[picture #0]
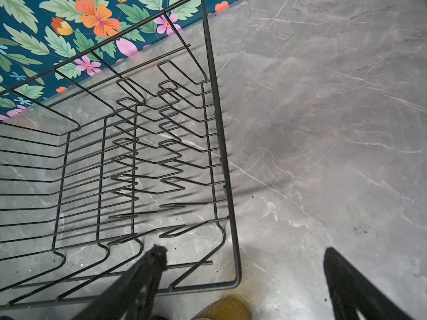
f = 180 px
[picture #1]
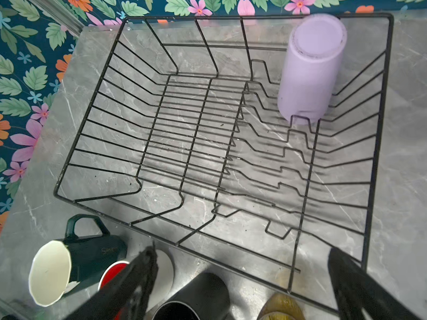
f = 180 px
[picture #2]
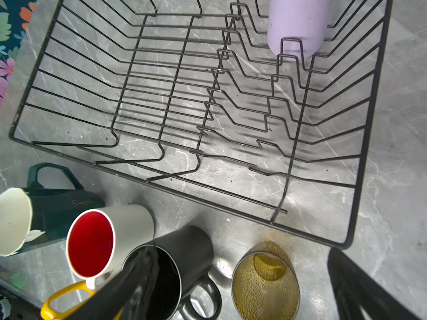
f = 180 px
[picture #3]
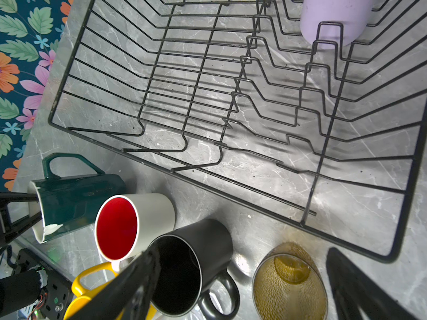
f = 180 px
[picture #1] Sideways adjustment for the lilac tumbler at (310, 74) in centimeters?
right 8.3
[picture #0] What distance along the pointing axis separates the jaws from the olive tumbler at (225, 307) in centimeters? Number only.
4.5
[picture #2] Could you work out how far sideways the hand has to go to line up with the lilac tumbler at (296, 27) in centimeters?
right 7.1
